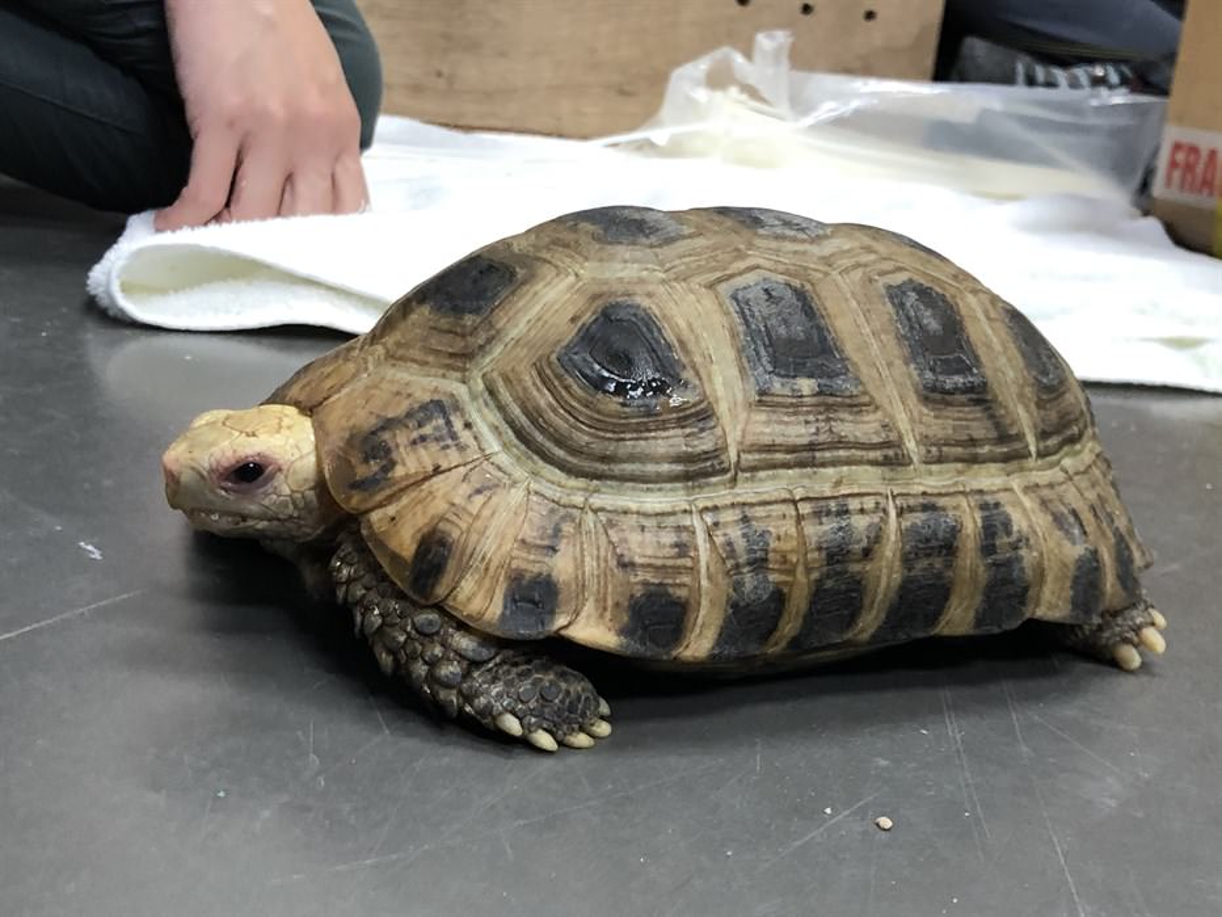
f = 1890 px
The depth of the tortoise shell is 587 millimeters.
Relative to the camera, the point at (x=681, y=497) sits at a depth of 582 millimeters.
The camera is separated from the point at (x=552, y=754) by 578 millimeters.
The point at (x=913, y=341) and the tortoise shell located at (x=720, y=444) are 82 millimeters apart.
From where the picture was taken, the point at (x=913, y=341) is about 622 millimeters away.
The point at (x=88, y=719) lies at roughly 576 millimeters from the camera.
